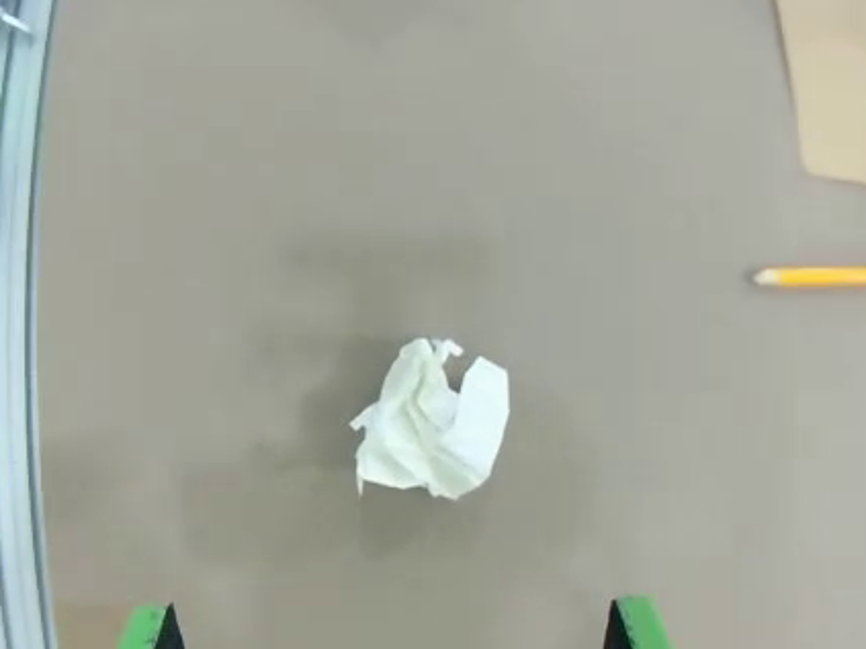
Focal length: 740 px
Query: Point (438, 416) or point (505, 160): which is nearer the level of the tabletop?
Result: Point (505, 160) is lower.
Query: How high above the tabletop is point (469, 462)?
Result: Its height is 0.035 m.
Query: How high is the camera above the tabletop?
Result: The camera is at 0.288 m.
